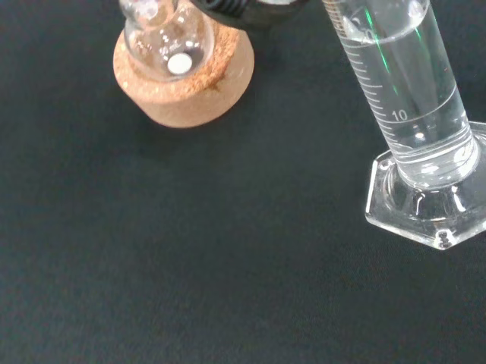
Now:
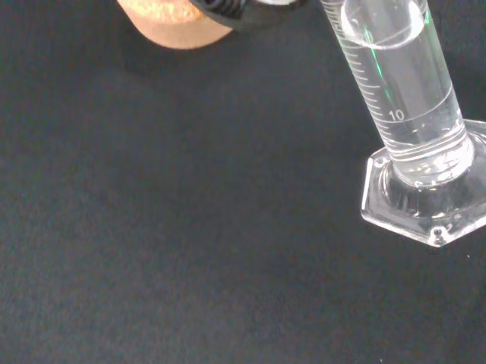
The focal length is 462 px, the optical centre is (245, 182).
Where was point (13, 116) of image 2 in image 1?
[37, 214]
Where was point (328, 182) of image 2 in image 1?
[353, 234]
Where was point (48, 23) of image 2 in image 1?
[69, 125]
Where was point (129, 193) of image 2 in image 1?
[147, 274]
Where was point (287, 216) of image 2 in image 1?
[313, 277]
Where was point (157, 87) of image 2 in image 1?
[170, 166]
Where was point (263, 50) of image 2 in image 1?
[268, 115]
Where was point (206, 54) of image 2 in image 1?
[214, 127]
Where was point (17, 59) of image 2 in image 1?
[41, 161]
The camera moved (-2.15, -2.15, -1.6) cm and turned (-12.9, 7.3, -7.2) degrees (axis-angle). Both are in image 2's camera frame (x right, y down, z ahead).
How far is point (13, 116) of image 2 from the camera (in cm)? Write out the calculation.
Same point in image 1: (37, 214)
Lens distortion: small
With the camera's turn undone = (37, 214) rotated by (12.9, -7.3, 7.2) degrees = (-39, 75)
Shift in x = -39 − 13 = -52 px
Pixels from centre = -39 − 245 = -284 px
Depth = (focal length × move right − pixels from centre × move ahead) / shift = (462 × (-2.15) − (-284) × (-1.6)) / (-52) = (-993.3 − 454.4) / (-52) = -1447.7 / (-52) = 27.8 cm
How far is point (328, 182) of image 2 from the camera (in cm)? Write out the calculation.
Same point in image 1: (353, 234)
Lens distortion: small
With the camera's turn undone = (353, 234) rotated by (12.9, -7.3, 7.2) degrees = (291, 139)
Shift in y = 139 − 182 = -43 px
Pixels from centre = 139 − 182 = -43 px
Depth = (focal length × move down − pixels from centre × move ahead) / shift = (462 × (-2.15) − (-43) × (-1.6)) / (-43) = (-993.3 − 68.8) / (-43) = -1062.1 / (-43) = 24.7 cm
